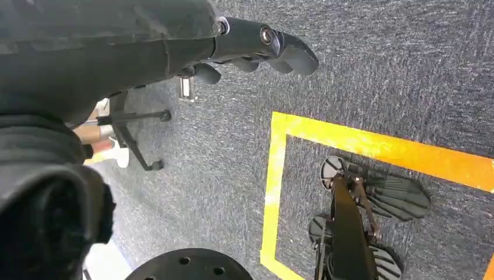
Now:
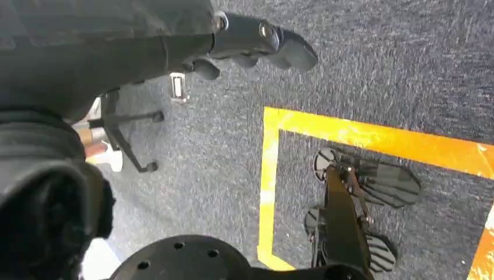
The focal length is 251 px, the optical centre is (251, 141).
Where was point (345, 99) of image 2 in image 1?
[355, 108]
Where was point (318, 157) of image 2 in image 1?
[326, 165]
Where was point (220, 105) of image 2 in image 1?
[228, 108]
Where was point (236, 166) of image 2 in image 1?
[241, 169]
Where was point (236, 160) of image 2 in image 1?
[242, 163]
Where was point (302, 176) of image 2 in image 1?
[308, 183]
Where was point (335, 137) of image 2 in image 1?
[344, 145]
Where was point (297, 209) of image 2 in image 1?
[302, 215]
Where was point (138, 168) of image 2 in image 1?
[144, 165]
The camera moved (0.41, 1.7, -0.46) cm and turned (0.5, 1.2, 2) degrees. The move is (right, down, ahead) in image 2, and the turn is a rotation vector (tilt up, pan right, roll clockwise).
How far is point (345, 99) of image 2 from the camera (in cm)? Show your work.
In image 1: (355, 108)
Lens distortion: small
Without the rotation = (355, 108) rotated by (-0.5, -1.2, -2) degrees = (348, 107)
Shift in y = 107 - 99 = 8 px, too small to triangulate
Depth ~ 54.8 cm
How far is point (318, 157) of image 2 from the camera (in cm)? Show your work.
In image 1: (326, 165)
Lens distortion: small
Without the rotation = (326, 165) rotated by (-0.5, -1.2, -2) degrees = (321, 165)
Shift in y = 165 - 157 = 8 px, too small to triangulate
Depth ~ 61.0 cm
